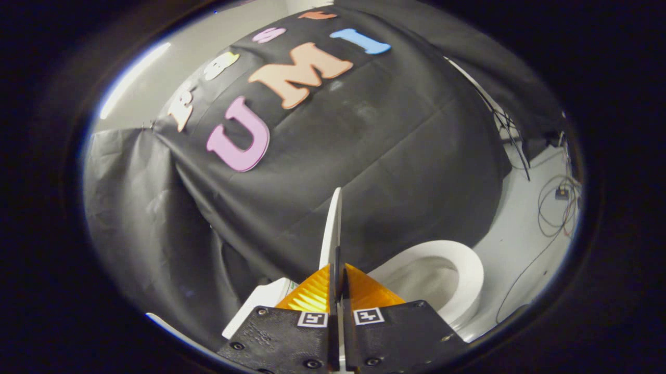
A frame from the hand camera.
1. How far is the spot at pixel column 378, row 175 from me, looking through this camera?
Its depth is about 603 millimeters.
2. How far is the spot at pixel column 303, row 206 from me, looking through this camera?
Its depth is about 648 millimeters.
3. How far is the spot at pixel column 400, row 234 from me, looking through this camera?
Its depth is about 645 millimeters.
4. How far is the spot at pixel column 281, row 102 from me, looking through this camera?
Its depth is about 563 millimeters.
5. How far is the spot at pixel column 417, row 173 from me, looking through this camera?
Its depth is about 590 millimeters.
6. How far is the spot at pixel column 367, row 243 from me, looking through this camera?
Its depth is about 662 millimeters.
